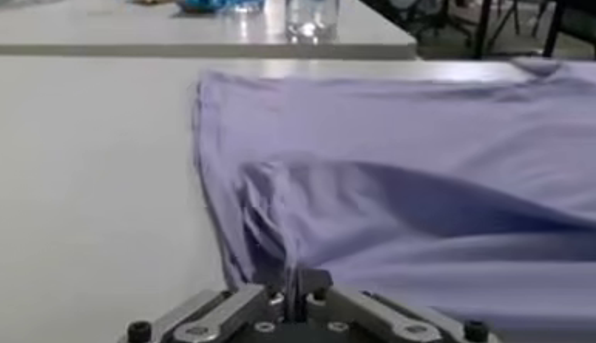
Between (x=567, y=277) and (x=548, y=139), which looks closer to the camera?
(x=567, y=277)

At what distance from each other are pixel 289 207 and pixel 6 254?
144 millimetres

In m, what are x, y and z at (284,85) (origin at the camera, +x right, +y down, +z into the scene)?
(-0.013, -0.076, 0.453)

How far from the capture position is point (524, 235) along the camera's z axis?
0.28 metres

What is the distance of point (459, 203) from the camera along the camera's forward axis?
294mm

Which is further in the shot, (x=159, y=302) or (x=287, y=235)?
(x=287, y=235)

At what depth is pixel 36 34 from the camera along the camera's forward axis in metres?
0.59

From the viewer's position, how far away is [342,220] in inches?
11.08

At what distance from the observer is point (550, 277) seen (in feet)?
0.87

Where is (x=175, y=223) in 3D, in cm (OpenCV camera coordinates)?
(-6.7, 2.8, 27.3)

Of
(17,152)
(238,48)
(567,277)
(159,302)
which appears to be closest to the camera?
(159,302)

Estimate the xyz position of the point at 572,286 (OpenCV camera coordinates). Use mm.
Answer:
(129, 54, 252)

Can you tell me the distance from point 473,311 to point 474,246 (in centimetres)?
4.0

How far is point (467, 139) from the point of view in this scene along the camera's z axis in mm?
378

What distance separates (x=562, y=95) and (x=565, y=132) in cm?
8.9

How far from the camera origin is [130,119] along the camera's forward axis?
1.264 feet

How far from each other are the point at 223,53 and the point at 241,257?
373 millimetres

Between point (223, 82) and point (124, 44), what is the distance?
0.636ft

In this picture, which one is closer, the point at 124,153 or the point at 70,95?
the point at 124,153

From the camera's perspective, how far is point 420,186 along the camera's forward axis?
11.70 inches

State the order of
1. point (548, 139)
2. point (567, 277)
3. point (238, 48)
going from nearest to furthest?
point (567, 277) < point (548, 139) < point (238, 48)

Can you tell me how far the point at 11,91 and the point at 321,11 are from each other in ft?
1.19

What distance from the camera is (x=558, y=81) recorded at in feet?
1.65
